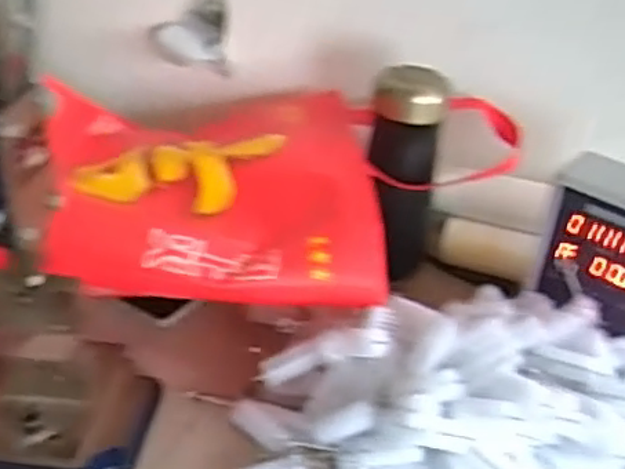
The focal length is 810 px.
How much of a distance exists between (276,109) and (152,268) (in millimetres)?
315

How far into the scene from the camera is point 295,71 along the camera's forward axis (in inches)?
35.40

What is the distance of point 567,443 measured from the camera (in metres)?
0.560

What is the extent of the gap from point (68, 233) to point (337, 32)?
405 mm

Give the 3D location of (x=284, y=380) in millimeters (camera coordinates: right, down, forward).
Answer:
(-20, 107, 593)

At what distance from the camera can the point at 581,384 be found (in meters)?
0.586

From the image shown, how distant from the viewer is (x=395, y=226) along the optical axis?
0.815 meters

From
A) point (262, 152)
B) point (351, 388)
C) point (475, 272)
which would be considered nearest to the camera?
point (351, 388)

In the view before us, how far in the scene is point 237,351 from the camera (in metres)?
0.711

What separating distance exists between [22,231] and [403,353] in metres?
0.272

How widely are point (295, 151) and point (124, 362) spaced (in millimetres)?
238

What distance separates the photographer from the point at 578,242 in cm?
64.3

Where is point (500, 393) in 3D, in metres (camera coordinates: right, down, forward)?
(0.125, 0.106, 0.535)

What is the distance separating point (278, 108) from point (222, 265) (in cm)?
29.1

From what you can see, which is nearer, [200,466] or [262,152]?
[200,466]

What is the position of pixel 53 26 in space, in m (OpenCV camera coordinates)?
(-0.290, -0.232, 0.910)

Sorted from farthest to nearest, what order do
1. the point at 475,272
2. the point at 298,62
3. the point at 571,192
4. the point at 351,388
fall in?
the point at 298,62 → the point at 475,272 → the point at 571,192 → the point at 351,388

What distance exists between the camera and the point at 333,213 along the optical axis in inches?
25.95

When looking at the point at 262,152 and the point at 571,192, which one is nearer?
the point at 571,192

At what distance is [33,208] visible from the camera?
49.5 centimetres

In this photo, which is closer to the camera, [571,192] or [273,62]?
[571,192]

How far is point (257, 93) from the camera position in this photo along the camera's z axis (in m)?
0.907

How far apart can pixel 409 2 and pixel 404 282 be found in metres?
0.292
